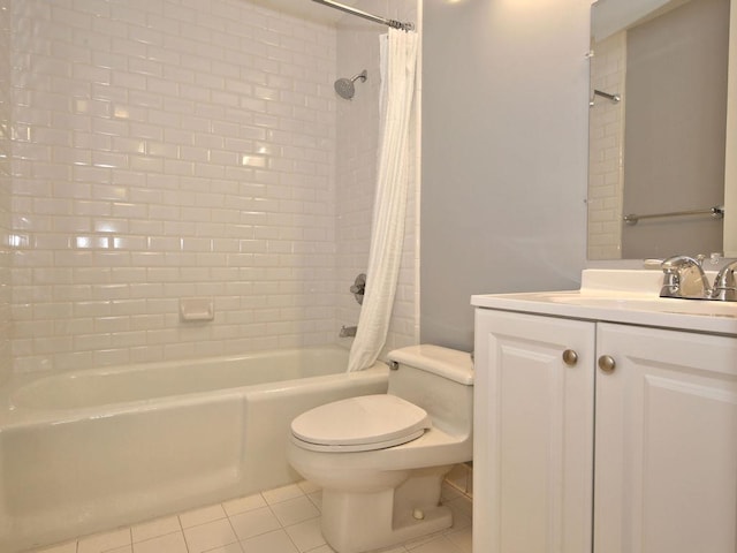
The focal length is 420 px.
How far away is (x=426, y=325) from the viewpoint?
2.03m

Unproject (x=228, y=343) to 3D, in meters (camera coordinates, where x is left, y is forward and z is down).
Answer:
(0.81, 2.47, 0.39)

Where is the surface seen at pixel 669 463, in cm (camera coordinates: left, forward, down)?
(-53, 74, 33)

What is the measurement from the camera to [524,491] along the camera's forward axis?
1.00 meters

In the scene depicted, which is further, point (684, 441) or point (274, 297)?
point (274, 297)

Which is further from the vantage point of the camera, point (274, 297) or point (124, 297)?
point (274, 297)

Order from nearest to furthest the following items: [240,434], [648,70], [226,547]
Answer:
1. [648,70]
2. [226,547]
3. [240,434]

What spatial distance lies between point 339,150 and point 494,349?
2010 mm

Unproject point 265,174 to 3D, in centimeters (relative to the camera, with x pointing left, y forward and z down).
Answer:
(62, 256, -61)

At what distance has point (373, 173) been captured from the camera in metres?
2.45

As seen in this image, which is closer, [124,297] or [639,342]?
[639,342]

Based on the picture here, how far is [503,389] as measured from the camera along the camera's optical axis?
1.06 m

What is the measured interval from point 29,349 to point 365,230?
178cm

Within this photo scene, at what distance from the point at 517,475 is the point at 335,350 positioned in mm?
1675

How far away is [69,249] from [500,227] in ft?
6.65

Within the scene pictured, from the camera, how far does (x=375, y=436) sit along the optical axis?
4.35 ft

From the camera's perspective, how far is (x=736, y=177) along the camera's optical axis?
1.07m

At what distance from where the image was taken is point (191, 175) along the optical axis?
2350mm

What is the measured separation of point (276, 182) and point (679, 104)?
6.60 ft

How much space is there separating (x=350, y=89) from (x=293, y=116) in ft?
1.30

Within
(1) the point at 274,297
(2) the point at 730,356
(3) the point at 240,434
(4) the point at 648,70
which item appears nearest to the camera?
(2) the point at 730,356

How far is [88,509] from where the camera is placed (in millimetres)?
1546

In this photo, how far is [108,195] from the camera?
2.16m
